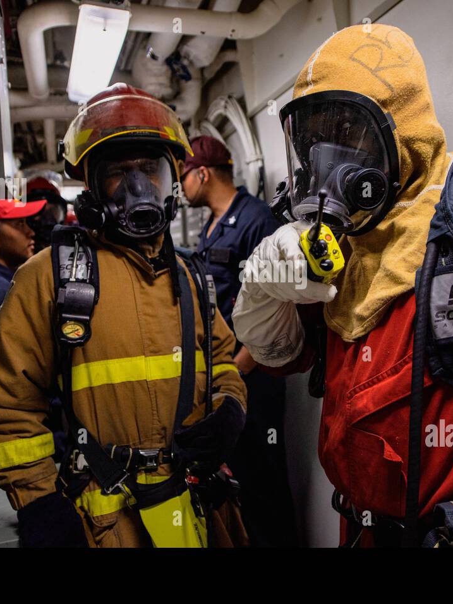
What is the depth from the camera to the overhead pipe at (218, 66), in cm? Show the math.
Edge pixels: (202, 74), (237, 52)
Physical size parallel to the image plane ≈ 35.7 cm
Size in the image = √((237 − 202)² + (74 − 52)²) = 41 px
Focal length ≈ 470 px
Distance from the camera = focal length × physical size / size in the image = 470 × 35.7 / 41 = 409.2 cm
